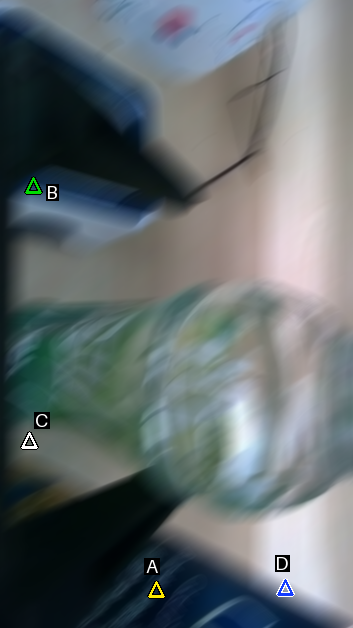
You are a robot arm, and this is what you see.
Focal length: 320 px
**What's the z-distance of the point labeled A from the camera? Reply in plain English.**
It's about 108mm away.

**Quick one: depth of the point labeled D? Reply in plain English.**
The point labeled D sits about 396mm away.

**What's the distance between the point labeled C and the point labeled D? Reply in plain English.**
About 391mm, straight-line.

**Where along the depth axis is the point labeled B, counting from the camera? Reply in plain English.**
Its depth is about 157mm.

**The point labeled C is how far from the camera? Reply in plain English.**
Looks like 217mm.

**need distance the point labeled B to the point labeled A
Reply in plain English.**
~176mm

